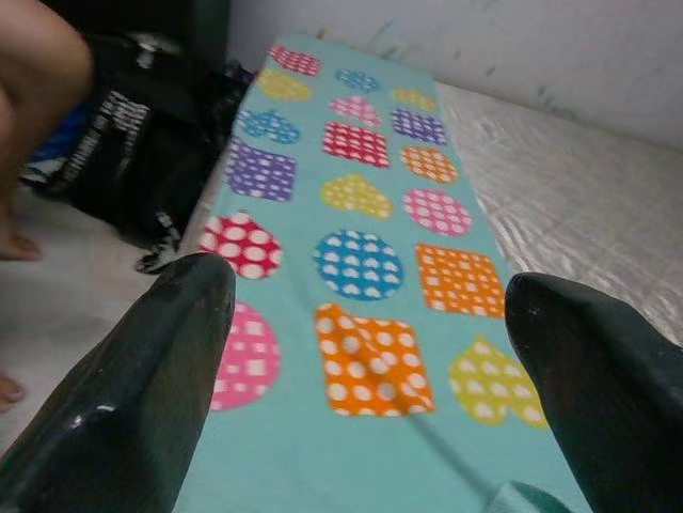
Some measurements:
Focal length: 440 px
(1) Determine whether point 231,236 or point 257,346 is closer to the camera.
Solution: point 257,346
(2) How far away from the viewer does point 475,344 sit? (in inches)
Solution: 21.8
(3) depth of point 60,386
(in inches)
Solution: 2.3
